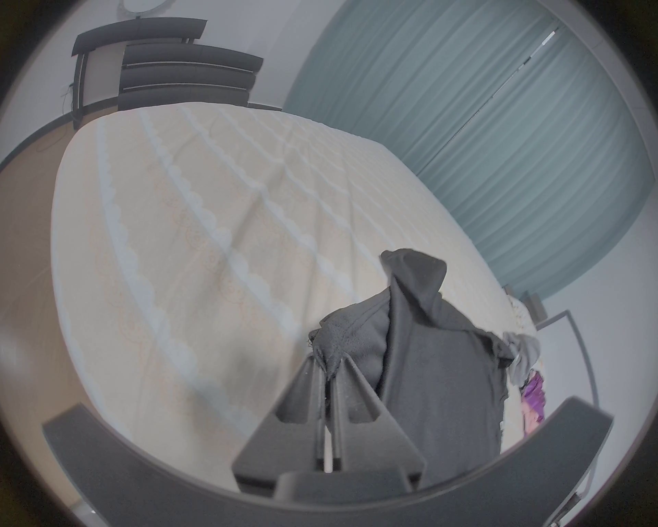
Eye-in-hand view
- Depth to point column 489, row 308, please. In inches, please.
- about 19.3 in
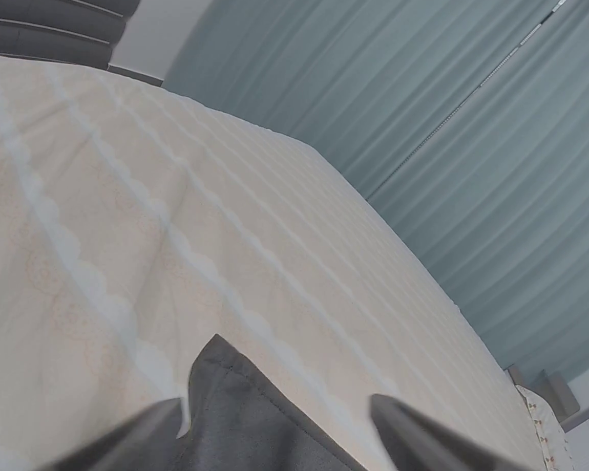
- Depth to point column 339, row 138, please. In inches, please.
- about 53.7 in
